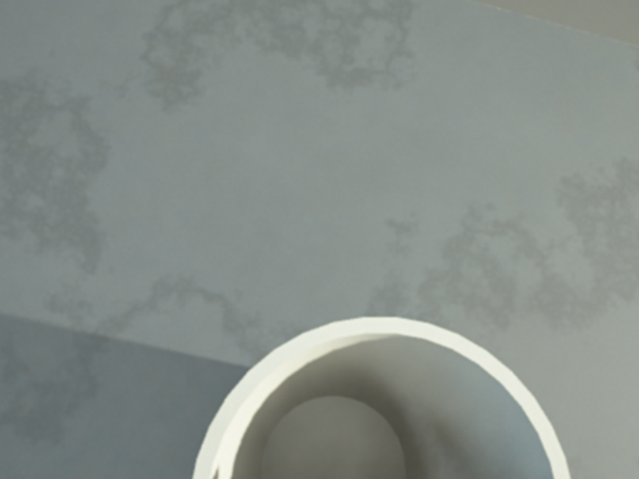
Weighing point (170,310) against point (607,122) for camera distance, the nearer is point (170,310).
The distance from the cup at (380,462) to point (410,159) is 3.9 inches.
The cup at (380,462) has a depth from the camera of 7.7 inches.
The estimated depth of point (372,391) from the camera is 7.1 inches.
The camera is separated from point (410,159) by 8.9 inches.
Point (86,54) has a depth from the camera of 8.8 inches.
